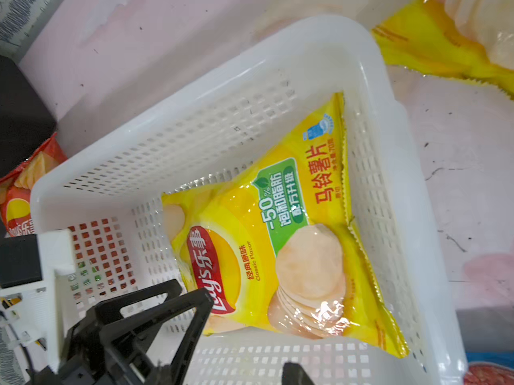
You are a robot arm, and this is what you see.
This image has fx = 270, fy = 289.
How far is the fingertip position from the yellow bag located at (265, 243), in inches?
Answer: 4.9
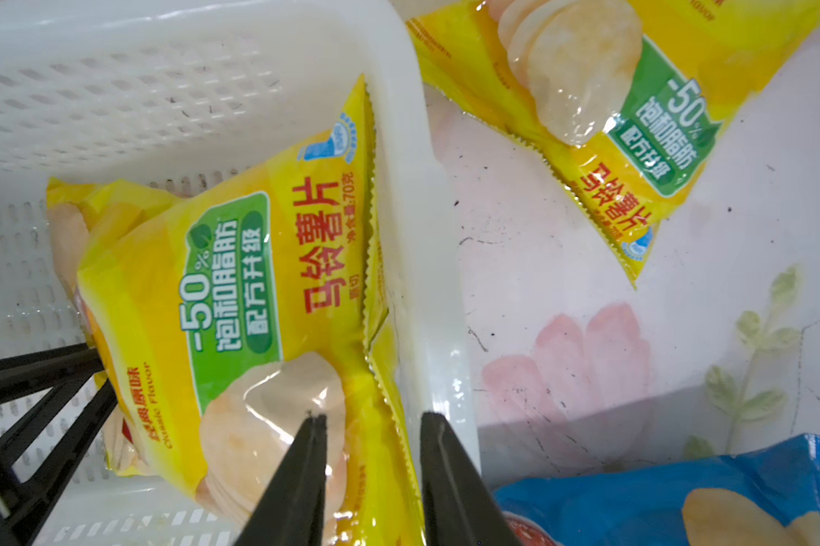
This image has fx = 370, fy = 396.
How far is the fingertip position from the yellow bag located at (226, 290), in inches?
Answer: 2.8
